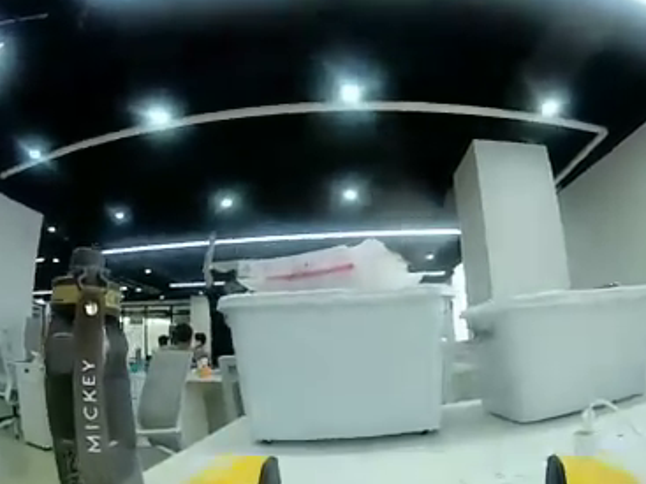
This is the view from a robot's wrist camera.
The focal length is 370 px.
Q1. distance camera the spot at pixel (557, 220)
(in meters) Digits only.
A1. 2.7

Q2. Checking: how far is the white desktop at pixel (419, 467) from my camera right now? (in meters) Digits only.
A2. 0.4

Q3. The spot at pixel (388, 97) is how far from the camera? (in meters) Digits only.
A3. 2.9

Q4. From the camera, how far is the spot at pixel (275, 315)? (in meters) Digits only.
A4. 0.7

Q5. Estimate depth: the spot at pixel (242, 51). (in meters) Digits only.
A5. 2.5

